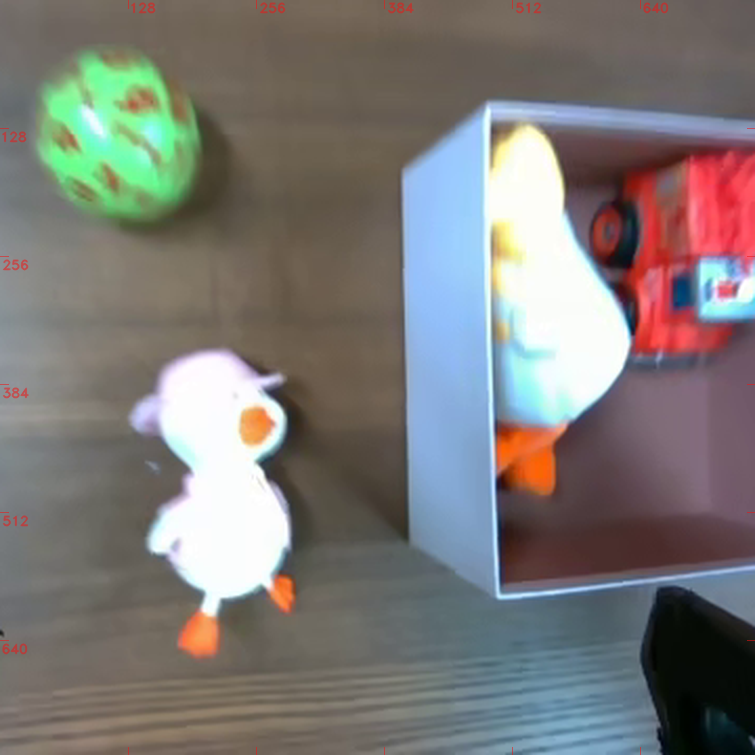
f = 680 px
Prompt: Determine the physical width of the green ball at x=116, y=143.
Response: 6.3cm

